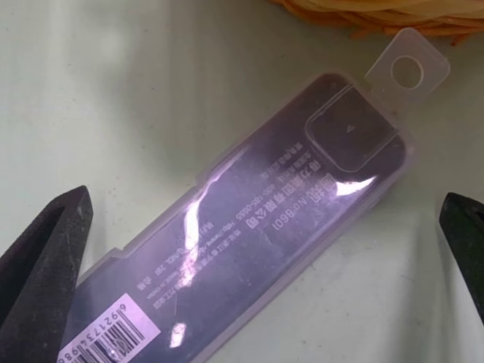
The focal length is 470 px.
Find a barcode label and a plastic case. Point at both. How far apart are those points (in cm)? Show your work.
Barcode label: pixel (107, 345), depth ≈ 11.5 cm
Plastic case: pixel (172, 291), depth ≈ 11.7 cm
Offset in the image plane ≈ 2.0 cm
Depth offset = 11.7 - 11.5 = 0.2 cm
Total distance = √(offset in the image plane² + depth offset²) = √(2.0² + 0.2²) = 2.0 cm
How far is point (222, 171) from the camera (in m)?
0.123
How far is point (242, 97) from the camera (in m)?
0.141
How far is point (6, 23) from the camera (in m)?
0.147
